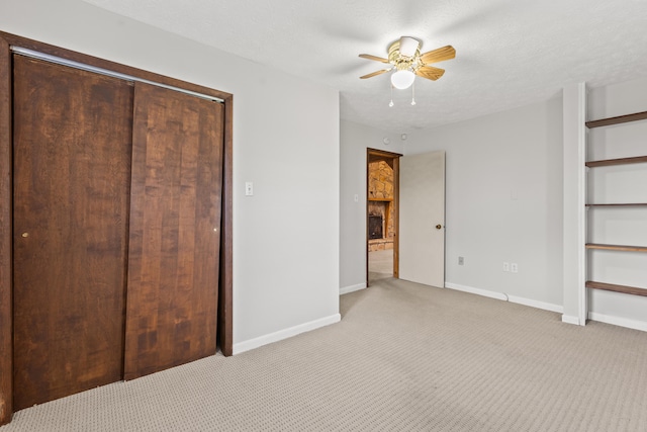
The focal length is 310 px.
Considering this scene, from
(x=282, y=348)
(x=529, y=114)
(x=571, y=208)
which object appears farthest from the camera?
(x=529, y=114)

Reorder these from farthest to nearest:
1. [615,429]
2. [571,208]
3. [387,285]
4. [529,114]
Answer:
[387,285], [529,114], [571,208], [615,429]

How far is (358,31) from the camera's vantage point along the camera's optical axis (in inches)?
81.3

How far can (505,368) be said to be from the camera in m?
2.17

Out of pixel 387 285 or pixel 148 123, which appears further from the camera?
pixel 387 285

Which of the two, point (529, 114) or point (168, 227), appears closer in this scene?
point (168, 227)

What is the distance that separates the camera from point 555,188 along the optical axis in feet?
11.1

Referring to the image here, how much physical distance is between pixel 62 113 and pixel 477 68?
118 inches

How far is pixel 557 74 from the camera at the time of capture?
2729 mm

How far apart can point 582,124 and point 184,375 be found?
4.00 m

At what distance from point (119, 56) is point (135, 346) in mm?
1848

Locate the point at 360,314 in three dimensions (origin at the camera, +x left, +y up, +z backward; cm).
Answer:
(-40, -105, -330)

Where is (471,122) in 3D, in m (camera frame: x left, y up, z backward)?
(-1.97, 1.24, -4.09)

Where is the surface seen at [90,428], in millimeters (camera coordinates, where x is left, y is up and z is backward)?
(1192, -1086, -1575)

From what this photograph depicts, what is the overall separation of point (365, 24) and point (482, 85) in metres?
1.61

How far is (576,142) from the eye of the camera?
2.96 m

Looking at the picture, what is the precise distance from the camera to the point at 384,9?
1827 millimetres

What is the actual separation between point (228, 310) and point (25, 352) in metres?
1.13

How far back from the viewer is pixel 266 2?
1790 mm

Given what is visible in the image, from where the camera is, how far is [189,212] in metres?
2.18

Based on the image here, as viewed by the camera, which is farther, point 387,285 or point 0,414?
point 387,285

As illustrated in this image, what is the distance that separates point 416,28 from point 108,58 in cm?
193

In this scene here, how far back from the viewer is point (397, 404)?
5.88 ft
